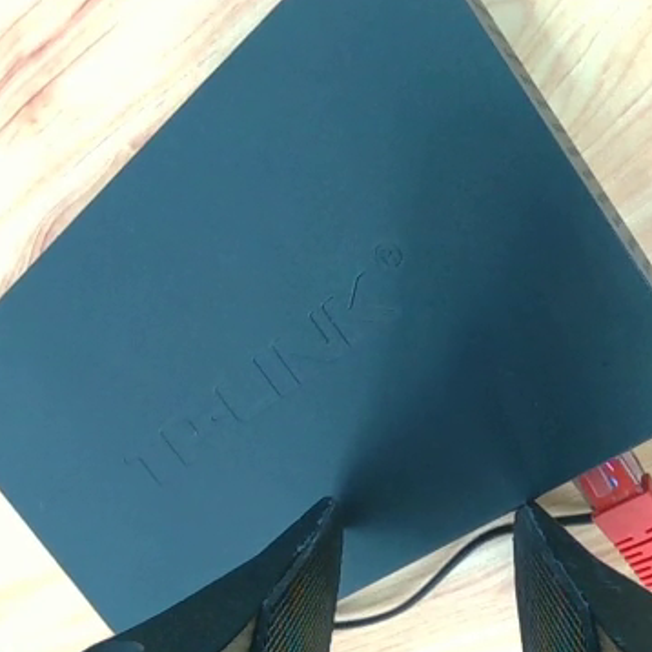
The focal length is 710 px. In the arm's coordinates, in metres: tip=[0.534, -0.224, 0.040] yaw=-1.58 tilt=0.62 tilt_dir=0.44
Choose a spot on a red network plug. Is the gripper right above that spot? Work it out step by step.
Red network plug: at (634, 519)
Where the gripper would land: (427, 512)
Error right in the picture ~ 0.042 m
Error up in the picture ~ 0.000 m
Picture right, in the arm's axes = (cos(yaw), sin(yaw)) = (cos(-1.58), sin(-1.58)) = (-0.009, -1.000)
Picture up, in the arm's axes = (-sin(yaw), cos(yaw)) = (1.000, -0.009)
Move = error right * picture right + error up * picture up = 0.042 * (-0.009, -1.000) + 0.000 * (1.000, -0.009) = (0.000, -0.042) m
New position = tip + move = (0.534, -0.224) + (0.000, -0.042) = (0.534, -0.266) m
Length of the move = sqrt(0.000**2 + (-0.042)**2) = 0.042 m
Lined up (within 0.02 m)? 0.042 >= 0.02, so no
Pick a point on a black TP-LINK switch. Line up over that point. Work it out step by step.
Black TP-LINK switch: at (330, 283)
Where the gripper would land: (427, 512)
Error right in the picture ~ -0.017 m
Error up in the picture ~ 0.048 m
Picture right, in the arm's axes = (cos(yaw), sin(yaw)) = (cos(-1.58), sin(-1.58)) = (-0.009, -1.000)
Picture up, in the arm's axes = (-sin(yaw), cos(yaw)) = (1.000, -0.009)
Move = error right * picture right + error up * picture up = -0.017 * (-0.009, -1.000) + 0.048 * (1.000, -0.009) = (0.048, 0.017) m
New position = tip + move = (0.534, -0.224) + (0.048, 0.017) = (0.582, -0.207) m
Length of the move = sqrt(0.048**2 + 0.017**2) = 0.051 m
Lined up before the move (within 0.02 m)? 0.051 >= 0.02, so no
